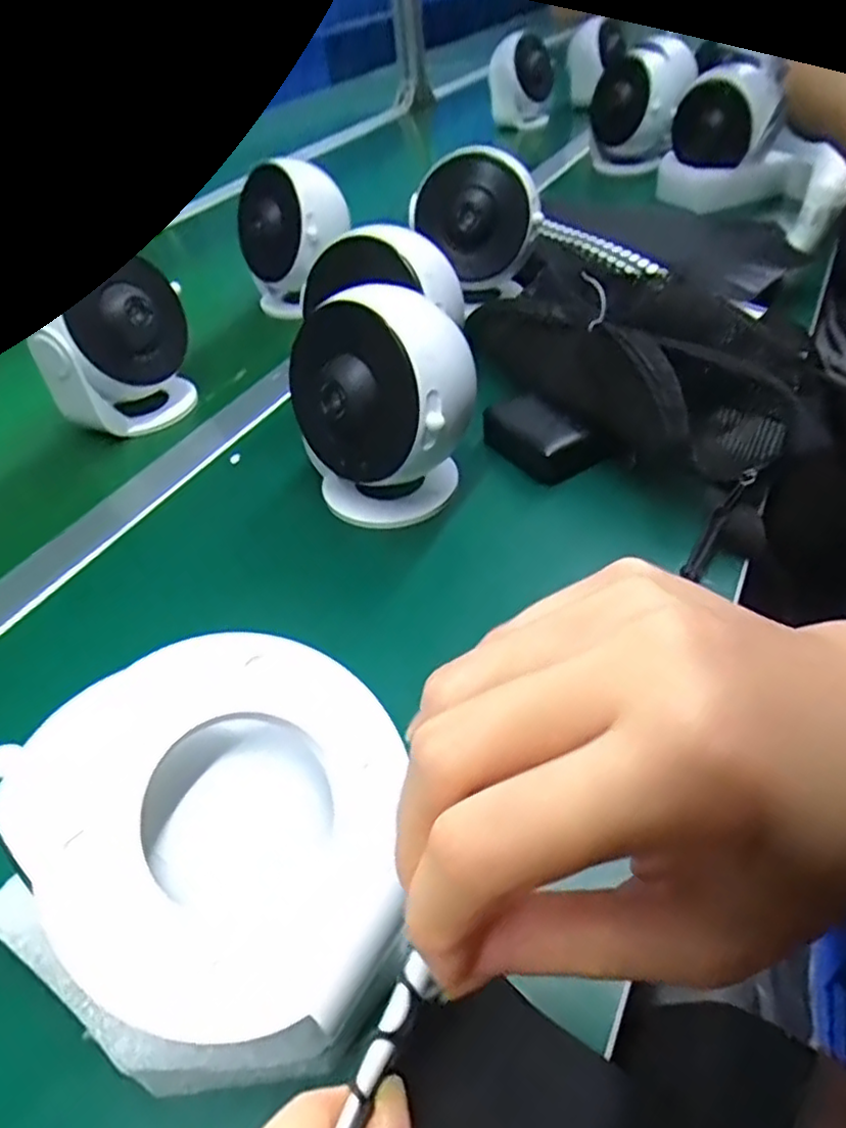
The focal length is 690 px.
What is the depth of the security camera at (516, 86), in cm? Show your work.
Edges: (521, 30), (521, 130)
Real span ≈ 15.4 cm
Span in the image = 130 - 30 = 100 px
Distance = focal length · real span / span in the image = 690 · 15.4 / 100 = 106.3 cm
